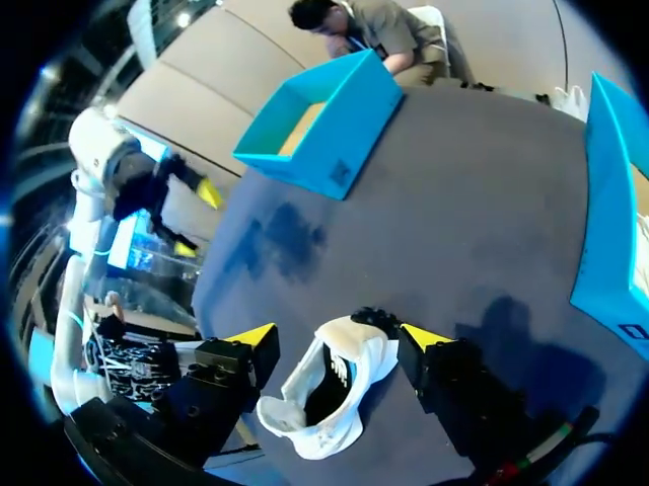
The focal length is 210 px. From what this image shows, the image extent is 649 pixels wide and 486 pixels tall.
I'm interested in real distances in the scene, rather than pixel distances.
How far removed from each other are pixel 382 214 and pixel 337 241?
0.313ft

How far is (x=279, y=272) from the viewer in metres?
0.452

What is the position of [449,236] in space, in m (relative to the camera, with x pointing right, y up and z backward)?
(0.151, 0.017, -0.264)

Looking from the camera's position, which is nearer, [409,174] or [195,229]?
[409,174]

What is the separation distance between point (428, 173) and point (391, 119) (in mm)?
172

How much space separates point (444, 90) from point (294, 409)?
62.9cm

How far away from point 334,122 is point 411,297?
0.294 m

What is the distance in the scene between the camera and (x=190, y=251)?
0.266 metres

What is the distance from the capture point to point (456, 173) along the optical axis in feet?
0.907

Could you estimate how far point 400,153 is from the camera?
34.8 cm

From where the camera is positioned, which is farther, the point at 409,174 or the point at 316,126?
the point at 409,174

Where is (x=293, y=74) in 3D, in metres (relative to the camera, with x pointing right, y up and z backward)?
(-0.483, 1.859, -1.668)

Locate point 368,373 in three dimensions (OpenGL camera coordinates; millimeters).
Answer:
(31, -130, -195)

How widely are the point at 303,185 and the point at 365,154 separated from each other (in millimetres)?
151

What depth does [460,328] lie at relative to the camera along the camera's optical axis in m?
0.223

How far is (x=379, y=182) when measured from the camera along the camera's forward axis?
358mm

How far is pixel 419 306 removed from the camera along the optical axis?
0.265m

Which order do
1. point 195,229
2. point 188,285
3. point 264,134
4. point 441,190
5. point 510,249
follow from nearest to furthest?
point 510,249 < point 441,190 < point 264,134 < point 195,229 < point 188,285

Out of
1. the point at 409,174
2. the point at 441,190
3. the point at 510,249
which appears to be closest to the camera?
the point at 510,249

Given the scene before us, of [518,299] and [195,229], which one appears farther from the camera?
[195,229]

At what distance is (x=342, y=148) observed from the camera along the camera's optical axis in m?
0.339

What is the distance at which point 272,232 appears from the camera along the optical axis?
1.686ft

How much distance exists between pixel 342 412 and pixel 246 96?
2.306 m
